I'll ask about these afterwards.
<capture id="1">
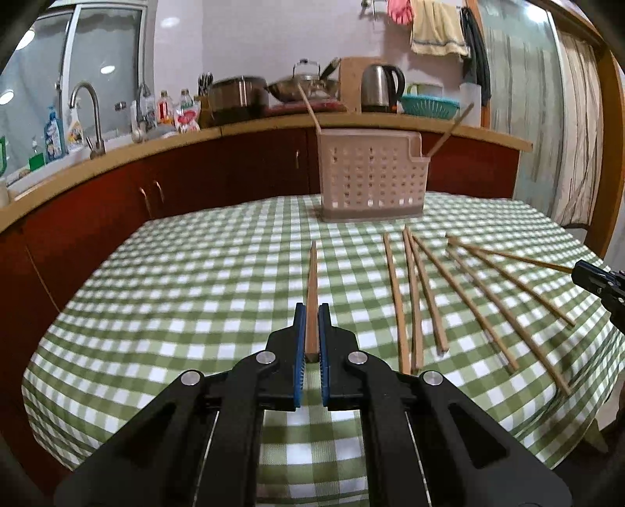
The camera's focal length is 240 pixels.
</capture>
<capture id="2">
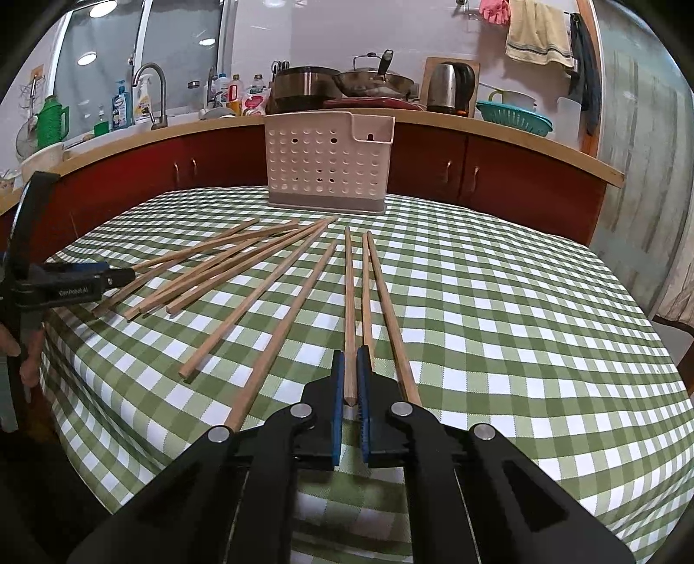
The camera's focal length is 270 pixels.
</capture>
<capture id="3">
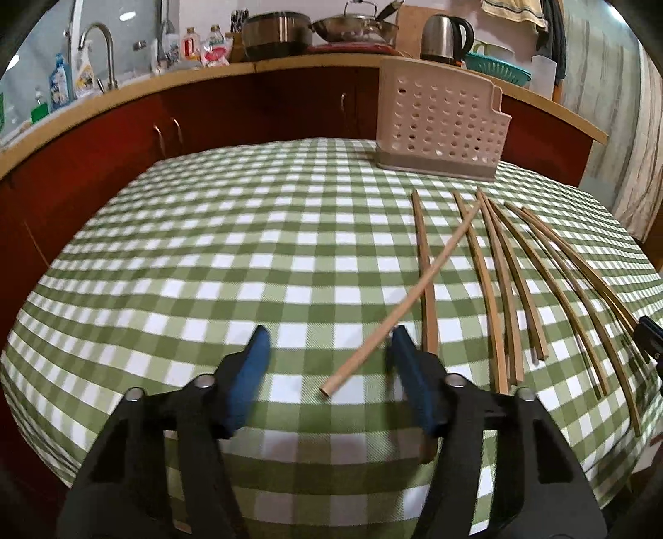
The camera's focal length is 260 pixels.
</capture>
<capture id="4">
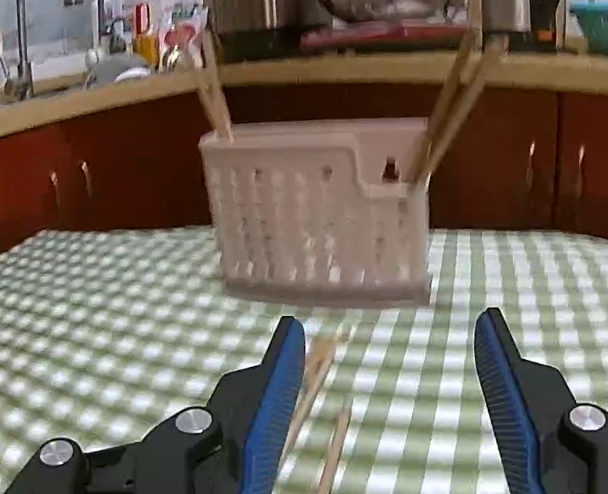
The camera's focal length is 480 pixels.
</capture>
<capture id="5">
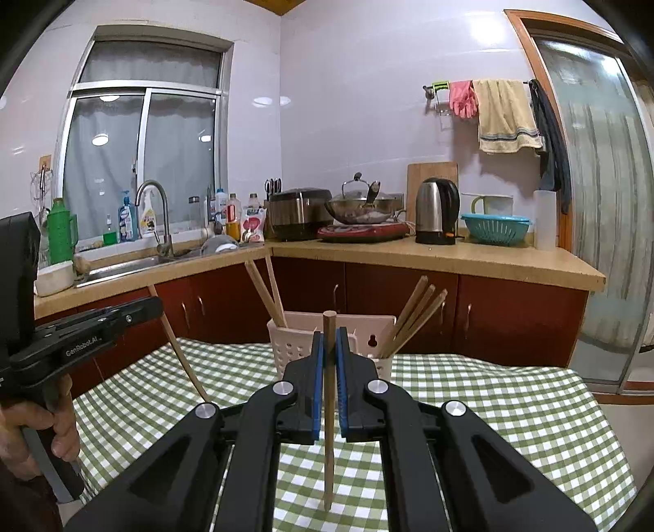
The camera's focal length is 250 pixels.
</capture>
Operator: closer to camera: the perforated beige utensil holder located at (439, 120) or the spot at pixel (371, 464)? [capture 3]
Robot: The spot at pixel (371, 464).
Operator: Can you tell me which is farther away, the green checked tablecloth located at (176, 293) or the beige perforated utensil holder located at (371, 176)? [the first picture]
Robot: The beige perforated utensil holder.
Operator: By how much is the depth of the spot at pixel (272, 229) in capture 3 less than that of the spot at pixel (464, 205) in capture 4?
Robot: 20.8 in.
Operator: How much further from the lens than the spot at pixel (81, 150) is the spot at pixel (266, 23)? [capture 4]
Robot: 9.2 in.
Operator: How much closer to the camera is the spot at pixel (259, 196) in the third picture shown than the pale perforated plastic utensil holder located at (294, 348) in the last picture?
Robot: 4.2 in.
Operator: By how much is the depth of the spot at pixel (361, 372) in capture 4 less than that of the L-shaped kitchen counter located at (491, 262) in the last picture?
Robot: 7.1 in.
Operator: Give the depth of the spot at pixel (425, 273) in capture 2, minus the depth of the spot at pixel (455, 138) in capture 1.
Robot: -13.7 in.
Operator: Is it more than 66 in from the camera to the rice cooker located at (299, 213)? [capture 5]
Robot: No.
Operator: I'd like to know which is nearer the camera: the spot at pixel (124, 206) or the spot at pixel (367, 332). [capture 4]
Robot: The spot at pixel (367, 332).
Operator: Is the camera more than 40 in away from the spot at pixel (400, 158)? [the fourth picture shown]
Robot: No.
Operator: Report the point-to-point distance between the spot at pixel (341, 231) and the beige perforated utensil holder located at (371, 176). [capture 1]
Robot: 3.9 in.
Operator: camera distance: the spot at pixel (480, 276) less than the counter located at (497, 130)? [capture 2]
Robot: Yes.
